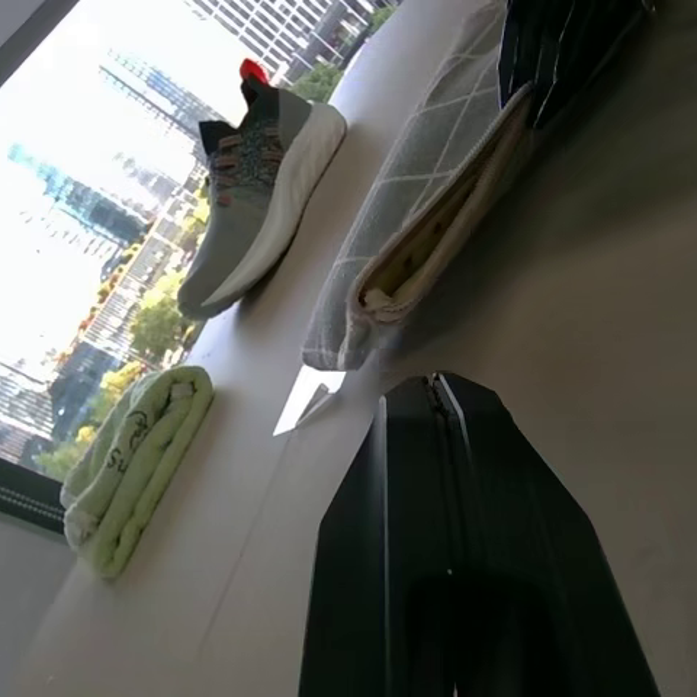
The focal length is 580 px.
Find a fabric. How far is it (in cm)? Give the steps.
Position in the image: (112, 492)
Edge pixels: (79, 553), (177, 367)
Size in the image = √((177 − 79)² + (553 − 367)²) = 210 px
Physical size ≈ 14.9 cm
Distance from the camera = focal length × physical size ÷ size in the image = 580 × 14.9 ÷ 210 = 41.2 cm
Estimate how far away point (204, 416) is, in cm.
42.2
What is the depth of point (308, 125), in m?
0.507
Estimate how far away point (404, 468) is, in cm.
6.7
